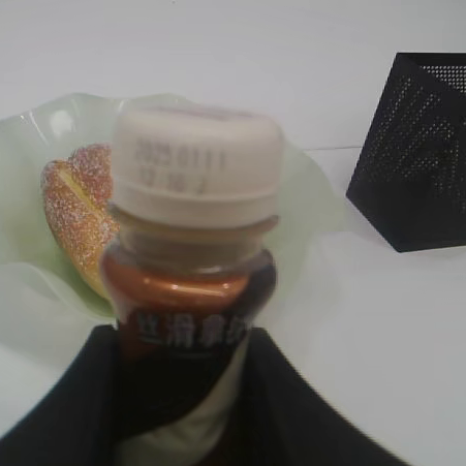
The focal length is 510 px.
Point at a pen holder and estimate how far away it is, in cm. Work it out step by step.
Location: (425, 181)
Opposite edges: (423, 54), (423, 248)
Size in pixels = 248 - 54 = 194 px
Physical size ≈ 12.7 cm
Depth = focal length · physical size / size in pixels = 510 · 12.7 / 194 = 33.4 cm
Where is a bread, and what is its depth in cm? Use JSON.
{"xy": [76, 185], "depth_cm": 27.0}
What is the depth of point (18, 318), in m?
0.27
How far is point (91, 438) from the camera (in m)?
0.08
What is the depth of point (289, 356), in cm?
26.1
